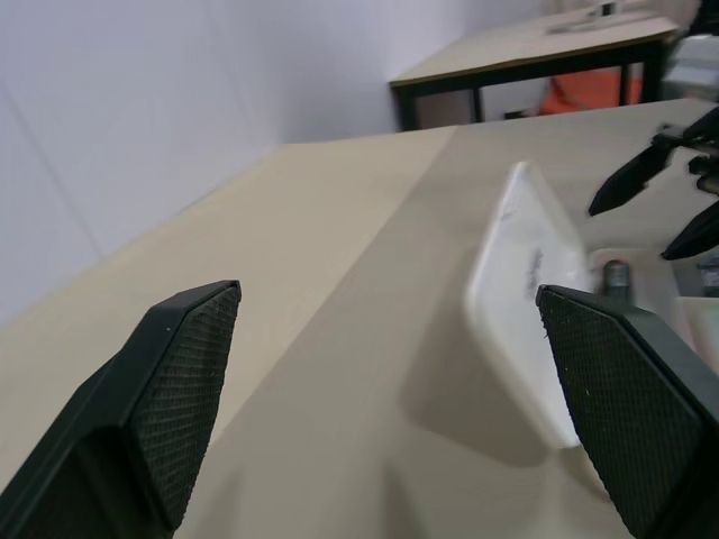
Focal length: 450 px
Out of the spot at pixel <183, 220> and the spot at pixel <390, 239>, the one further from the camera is the spot at pixel <183, 220>.
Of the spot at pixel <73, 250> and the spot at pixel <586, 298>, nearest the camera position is the spot at pixel <586, 298>.
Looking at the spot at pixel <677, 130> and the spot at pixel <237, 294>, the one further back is the spot at pixel <677, 130>.
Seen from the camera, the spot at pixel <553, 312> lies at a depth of 97 mm.
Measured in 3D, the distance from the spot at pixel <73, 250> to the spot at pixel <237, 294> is 490 mm.
